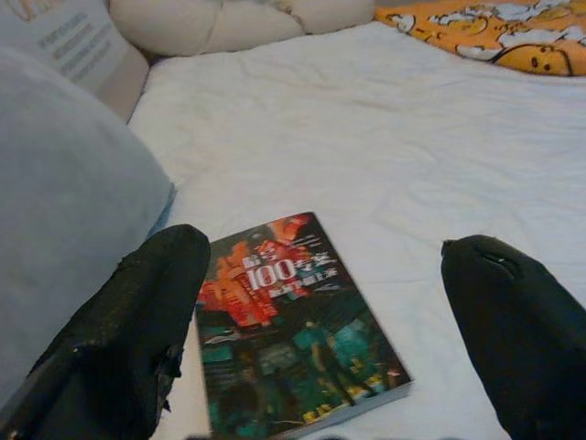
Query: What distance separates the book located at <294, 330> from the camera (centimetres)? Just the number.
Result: 31.2
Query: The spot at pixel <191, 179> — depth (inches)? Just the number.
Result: 21.1
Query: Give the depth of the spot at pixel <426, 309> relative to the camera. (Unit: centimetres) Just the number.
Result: 32.9
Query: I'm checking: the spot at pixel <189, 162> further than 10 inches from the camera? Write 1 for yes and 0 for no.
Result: 1
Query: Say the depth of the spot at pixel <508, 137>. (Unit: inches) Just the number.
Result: 21.3
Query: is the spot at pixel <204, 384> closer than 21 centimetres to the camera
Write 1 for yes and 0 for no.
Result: 0
